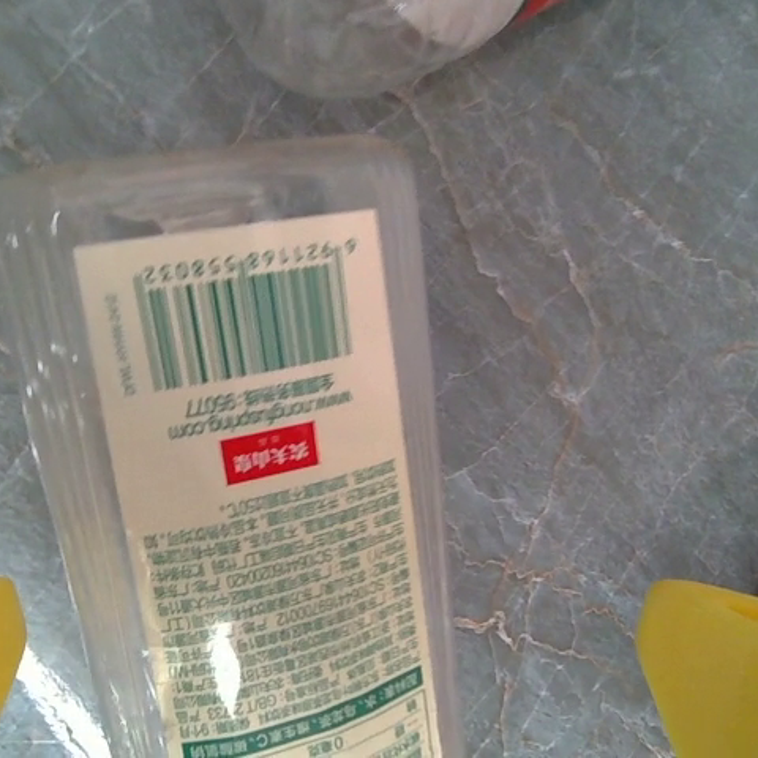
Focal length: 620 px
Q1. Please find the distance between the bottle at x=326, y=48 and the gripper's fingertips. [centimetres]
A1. 11.9 centimetres in a straight line.

